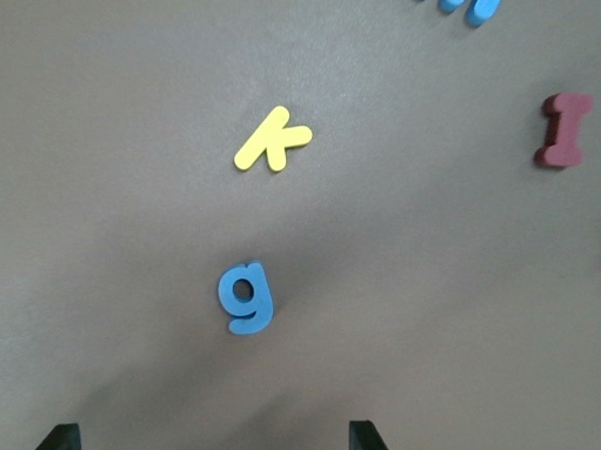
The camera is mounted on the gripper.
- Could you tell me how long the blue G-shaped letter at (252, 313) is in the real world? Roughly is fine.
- 3cm
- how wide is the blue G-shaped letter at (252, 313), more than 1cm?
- Yes
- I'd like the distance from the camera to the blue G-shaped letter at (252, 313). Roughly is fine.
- 22cm
